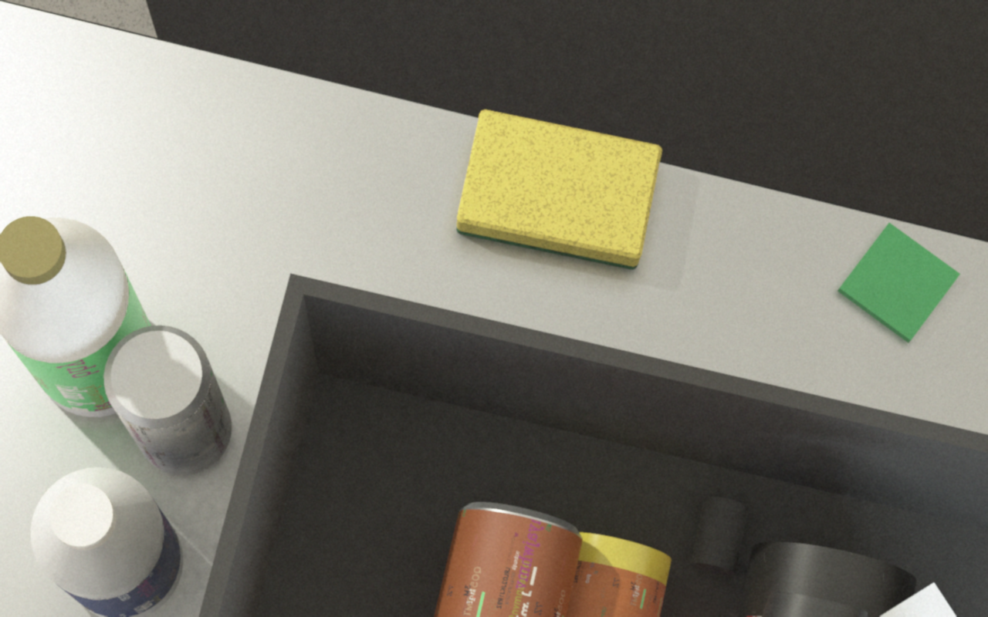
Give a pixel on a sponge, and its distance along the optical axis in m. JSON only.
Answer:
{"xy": [559, 190], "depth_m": 1.195}

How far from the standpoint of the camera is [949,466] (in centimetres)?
106.0

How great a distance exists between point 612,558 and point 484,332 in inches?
6.24

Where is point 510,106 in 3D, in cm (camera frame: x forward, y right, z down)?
(199.1, 1.6, -19.0)

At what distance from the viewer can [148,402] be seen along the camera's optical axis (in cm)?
104.5

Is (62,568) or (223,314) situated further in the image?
(223,314)

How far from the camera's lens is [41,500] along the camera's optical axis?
3.460 feet

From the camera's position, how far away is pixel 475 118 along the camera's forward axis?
4.044 ft

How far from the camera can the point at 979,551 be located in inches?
46.19

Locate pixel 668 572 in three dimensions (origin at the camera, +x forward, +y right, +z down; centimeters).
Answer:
(116.4, 9.6, 14.6)

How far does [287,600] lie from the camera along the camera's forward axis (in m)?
1.153

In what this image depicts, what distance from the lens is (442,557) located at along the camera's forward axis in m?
1.162

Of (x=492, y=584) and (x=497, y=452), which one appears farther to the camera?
(x=497, y=452)

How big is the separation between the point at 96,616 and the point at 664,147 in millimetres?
979

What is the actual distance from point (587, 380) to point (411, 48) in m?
0.900

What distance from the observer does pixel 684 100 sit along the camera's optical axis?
1872 millimetres

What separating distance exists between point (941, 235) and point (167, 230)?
0.446m
